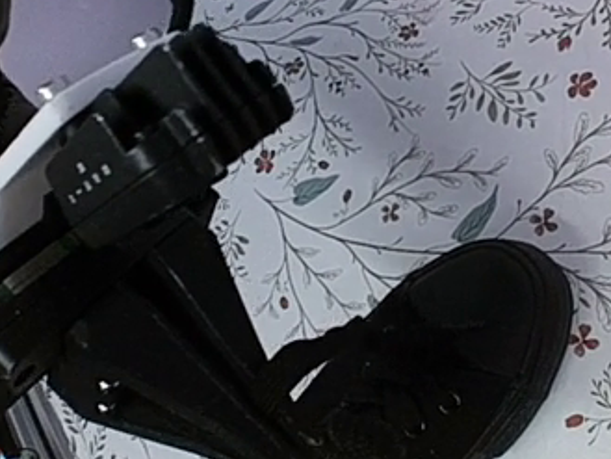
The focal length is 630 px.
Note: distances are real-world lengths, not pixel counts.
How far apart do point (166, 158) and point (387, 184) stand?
26.2cm

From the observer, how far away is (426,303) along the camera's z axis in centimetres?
26.3

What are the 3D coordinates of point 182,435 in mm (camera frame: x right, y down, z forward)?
(-38, 63, 185)

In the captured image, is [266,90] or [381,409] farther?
[381,409]

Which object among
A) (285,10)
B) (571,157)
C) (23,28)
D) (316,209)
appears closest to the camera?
(571,157)

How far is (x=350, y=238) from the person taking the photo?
0.351 metres

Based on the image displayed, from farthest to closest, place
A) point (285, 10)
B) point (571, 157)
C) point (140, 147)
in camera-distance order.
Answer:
point (285, 10) → point (571, 157) → point (140, 147)

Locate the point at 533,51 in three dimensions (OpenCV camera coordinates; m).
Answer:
(0.127, -0.099, 0.327)

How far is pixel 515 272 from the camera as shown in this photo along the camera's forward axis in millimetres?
245

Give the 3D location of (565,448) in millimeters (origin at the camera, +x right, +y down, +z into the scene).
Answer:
(107, 96, 243)

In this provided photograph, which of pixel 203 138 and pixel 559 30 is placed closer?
pixel 203 138

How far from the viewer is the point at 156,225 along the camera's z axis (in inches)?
6.70

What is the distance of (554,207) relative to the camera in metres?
0.288

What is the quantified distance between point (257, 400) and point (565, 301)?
0.453ft

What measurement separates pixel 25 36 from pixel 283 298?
15.84 inches

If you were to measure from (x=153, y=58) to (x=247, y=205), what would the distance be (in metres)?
0.310

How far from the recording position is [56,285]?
0.503 feet

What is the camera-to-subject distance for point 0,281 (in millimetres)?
149

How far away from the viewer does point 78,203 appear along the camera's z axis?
116 mm

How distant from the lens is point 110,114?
0.324ft

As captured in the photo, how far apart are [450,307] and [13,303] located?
17.1cm

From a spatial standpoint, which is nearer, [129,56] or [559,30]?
[129,56]

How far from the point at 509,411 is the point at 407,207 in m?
0.135
